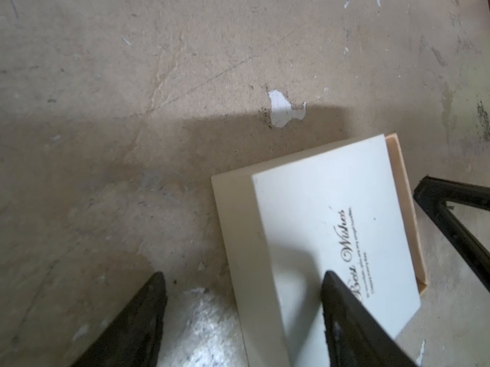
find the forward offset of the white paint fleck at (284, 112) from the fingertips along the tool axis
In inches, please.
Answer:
The white paint fleck at (284, 112): 3.0 in.
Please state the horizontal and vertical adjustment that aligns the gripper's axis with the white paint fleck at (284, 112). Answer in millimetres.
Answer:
It's 22 mm right and 41 mm up.
